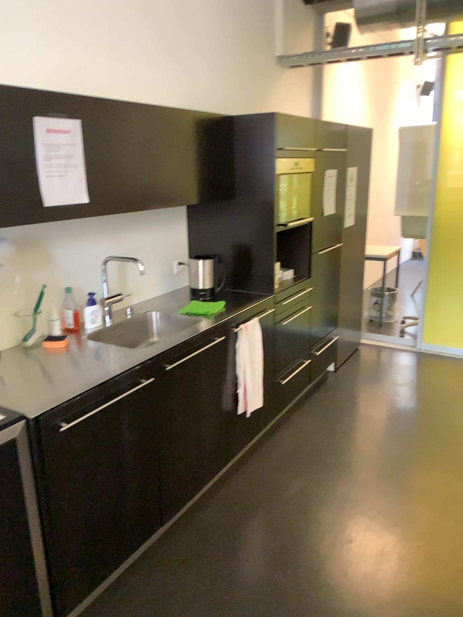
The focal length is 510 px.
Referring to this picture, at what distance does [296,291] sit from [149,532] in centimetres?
172

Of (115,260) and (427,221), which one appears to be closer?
(115,260)

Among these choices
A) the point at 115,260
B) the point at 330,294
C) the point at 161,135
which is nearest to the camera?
the point at 161,135

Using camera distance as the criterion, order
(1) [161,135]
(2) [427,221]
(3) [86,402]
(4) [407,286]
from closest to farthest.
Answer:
(3) [86,402]
(1) [161,135]
(2) [427,221]
(4) [407,286]

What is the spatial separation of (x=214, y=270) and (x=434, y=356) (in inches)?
95.1

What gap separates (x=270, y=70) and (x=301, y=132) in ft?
3.57

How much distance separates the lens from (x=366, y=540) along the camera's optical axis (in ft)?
7.39

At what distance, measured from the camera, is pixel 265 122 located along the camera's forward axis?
2.73 metres

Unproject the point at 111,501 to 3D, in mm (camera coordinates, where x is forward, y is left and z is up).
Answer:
(1908, 446, -745)

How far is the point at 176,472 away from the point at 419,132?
139 inches

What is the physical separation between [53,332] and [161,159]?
0.92m

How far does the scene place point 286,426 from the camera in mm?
3262

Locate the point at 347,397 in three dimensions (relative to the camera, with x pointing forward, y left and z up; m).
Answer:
(3.64, -0.83, -0.68)

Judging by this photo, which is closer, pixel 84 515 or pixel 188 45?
pixel 84 515

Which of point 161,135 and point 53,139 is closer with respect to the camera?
point 53,139

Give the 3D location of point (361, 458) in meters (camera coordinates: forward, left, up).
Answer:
(2.88, -0.74, -0.88)

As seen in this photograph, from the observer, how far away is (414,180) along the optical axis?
444cm

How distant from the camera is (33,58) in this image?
2.08 metres

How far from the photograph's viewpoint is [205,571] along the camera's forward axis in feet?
6.89

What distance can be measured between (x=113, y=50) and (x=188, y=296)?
4.27 feet

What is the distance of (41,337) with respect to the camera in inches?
88.0

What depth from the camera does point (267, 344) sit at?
305 centimetres

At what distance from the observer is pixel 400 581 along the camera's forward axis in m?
2.04
